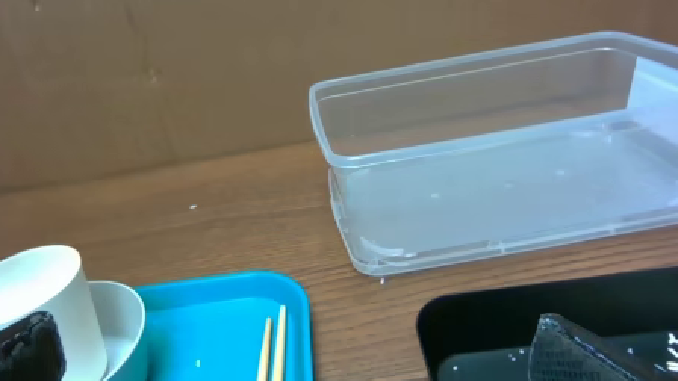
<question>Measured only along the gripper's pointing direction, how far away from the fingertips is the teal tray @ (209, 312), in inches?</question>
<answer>8.6 in.</answer>
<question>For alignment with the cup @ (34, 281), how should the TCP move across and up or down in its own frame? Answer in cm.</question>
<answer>Left 15.6 cm and down 11.7 cm.</answer>
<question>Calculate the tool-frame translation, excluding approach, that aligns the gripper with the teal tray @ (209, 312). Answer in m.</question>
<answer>Left 0.065 m and down 0.189 m.</answer>
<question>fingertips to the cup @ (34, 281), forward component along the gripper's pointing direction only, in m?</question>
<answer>0.162 m.</answer>
